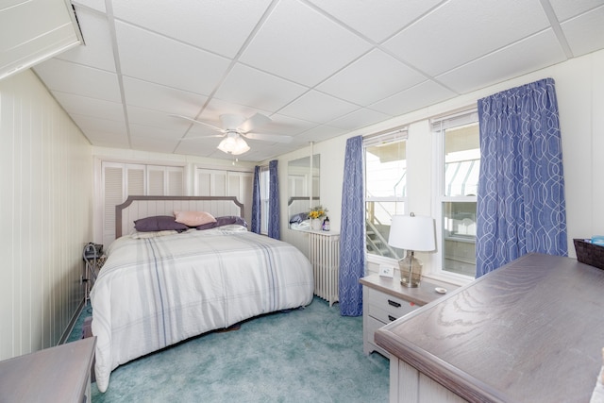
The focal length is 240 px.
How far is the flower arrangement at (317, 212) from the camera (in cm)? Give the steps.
Edge pixels: (308, 213), (327, 213)
Real span ≈ 27.1 cm
Span in the image = 327 - 308 = 19 px
Distance = focal length × real span / span in the image = 240 × 27.1 / 19 = 342.3 cm
